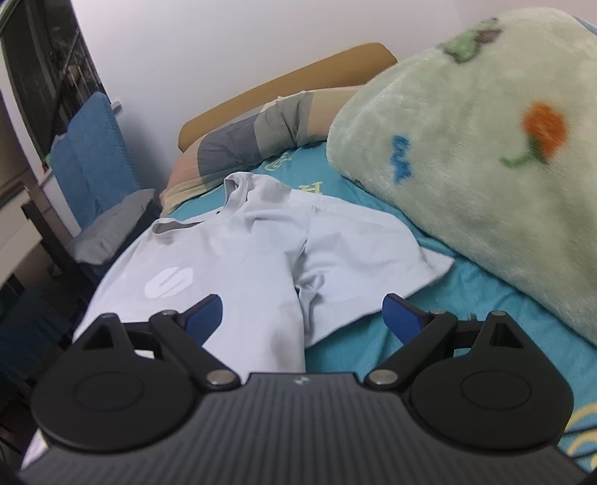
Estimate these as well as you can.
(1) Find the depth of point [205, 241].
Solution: 38.2 centimetres.
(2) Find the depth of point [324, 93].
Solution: 60.9 centimetres.
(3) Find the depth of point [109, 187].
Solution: 97.8 centimetres.
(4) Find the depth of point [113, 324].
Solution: 7.2 centimetres.
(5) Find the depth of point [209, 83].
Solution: 93.6 centimetres.
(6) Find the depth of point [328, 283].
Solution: 25.9 centimetres.
